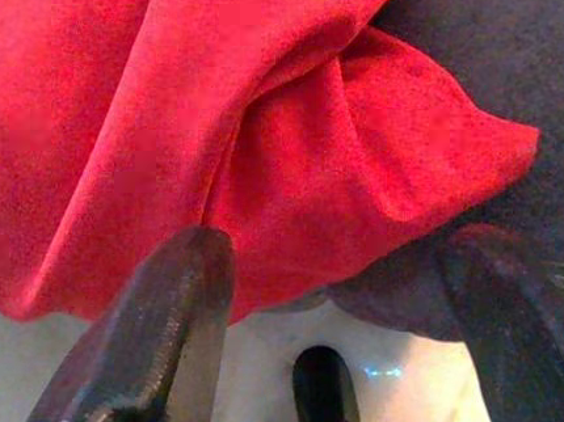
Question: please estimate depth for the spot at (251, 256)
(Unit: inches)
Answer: about 5.7 in

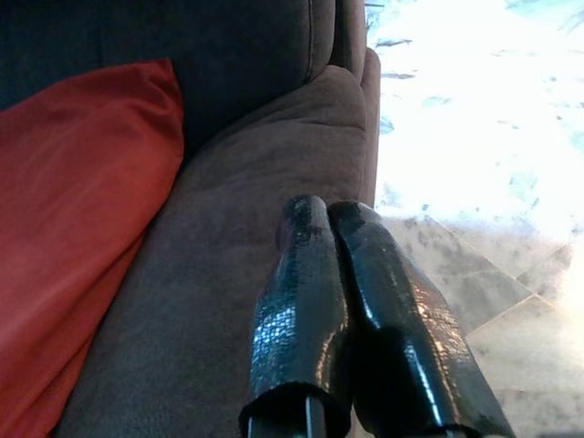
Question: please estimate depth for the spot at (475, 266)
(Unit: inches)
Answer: about 32.8 in

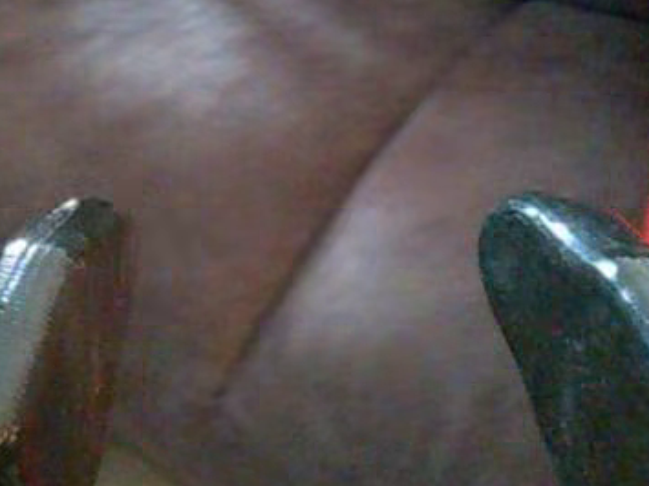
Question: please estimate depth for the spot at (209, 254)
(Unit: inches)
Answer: about 19.9 in

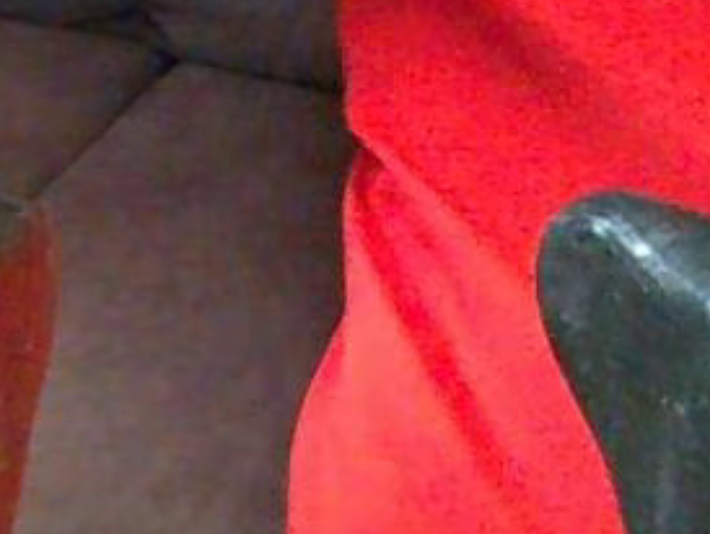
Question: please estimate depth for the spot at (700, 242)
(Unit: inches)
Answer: about 3.4 in

